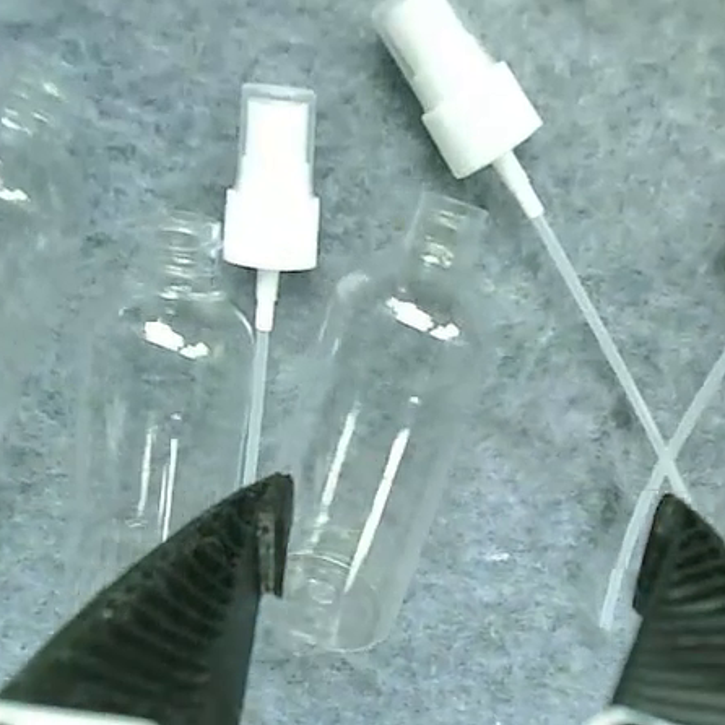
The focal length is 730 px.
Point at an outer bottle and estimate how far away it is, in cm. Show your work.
Location: (164, 389)
Endpoints: (81, 401), (246, 417)
Span in pixels = √((246 - 81)² + (417 - 401)²) = 166 px
Actual span ≈ 4.5 cm
Distance = focal length · actual span / span in pixels = 730 · 4.5 / 166 = 19.8 cm
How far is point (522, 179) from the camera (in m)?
0.17
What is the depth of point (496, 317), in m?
0.19
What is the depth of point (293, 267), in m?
0.17
